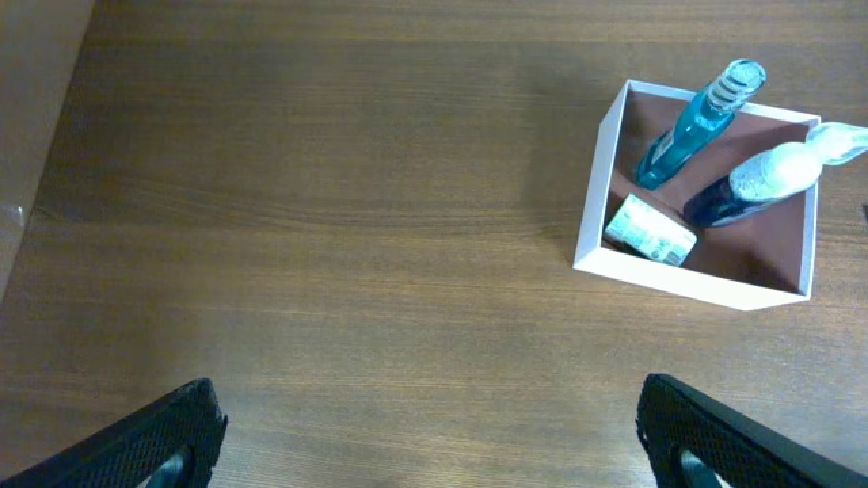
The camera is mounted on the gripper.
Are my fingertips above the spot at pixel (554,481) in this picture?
yes
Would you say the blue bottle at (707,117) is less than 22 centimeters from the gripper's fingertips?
no
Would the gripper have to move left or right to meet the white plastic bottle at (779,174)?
right
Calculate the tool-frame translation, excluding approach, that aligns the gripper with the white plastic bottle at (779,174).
right by 30.9 centimeters, down by 4.3 centimeters
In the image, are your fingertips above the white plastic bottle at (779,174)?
no
